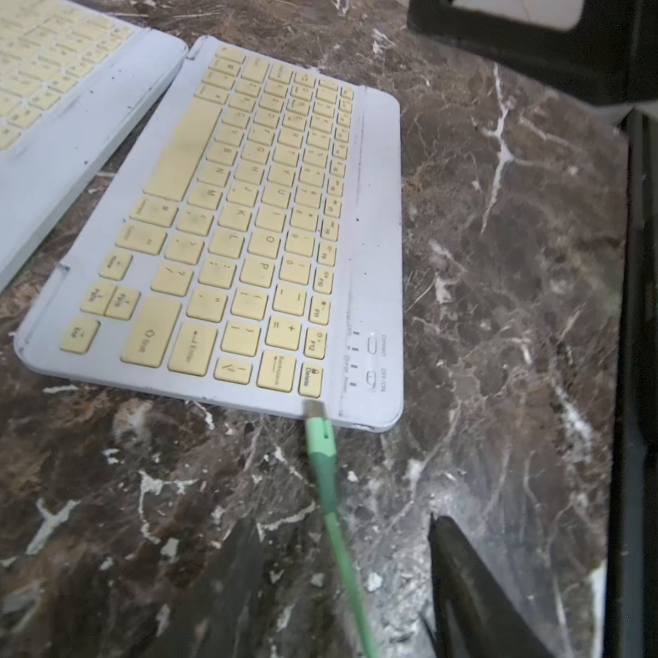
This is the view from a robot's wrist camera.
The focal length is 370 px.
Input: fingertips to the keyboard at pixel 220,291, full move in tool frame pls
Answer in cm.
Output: Go 5.4 centimeters left, 2.8 centimeters up and 9.0 centimeters forward.
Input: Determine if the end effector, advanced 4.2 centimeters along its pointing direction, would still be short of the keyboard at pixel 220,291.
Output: Yes.
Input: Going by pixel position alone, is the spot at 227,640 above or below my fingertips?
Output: In the picture, the spot at 227,640 is below the fingertips.
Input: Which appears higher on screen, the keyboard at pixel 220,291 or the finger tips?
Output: In the shot, the keyboard at pixel 220,291 appears higher than the finger tips.
